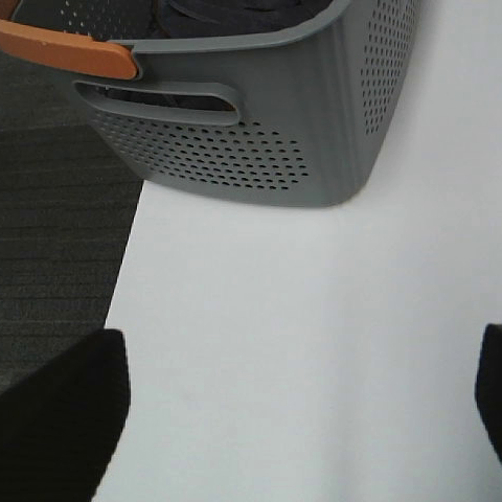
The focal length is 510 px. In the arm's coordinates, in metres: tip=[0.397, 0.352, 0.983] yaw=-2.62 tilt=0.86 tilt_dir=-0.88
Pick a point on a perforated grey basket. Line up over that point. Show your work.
Perforated grey basket: at (307, 93)
Where the gripper would land: (366, 449)
Offset right in the image ≈ -0.016 m
Offset up in the image ≈ 0.185 m
Image right, in the arm's axes = (cos(yaw), sin(yaw)) = (cos(-2.62), sin(-2.62)) = (-0.867, -0.498)
Image up, in the arm's axes = (-sin(yaw), cos(yaw)) = (0.498, -0.867)
Move = offset right * image right + offset up * image up = -0.016 * (-0.867, -0.498) + 0.185 * (0.498, -0.867) = (0.106, -0.152) m
Target = tip + move = (0.397, 0.352) + (0.106, -0.152) = (0.503, 0.200) m
Length of the move = sqrt(0.106^2 + (-0.152)^2) = 0.185 m
Lined up to begin with (within 0.02 m)? 0.185 >= 0.02, so no
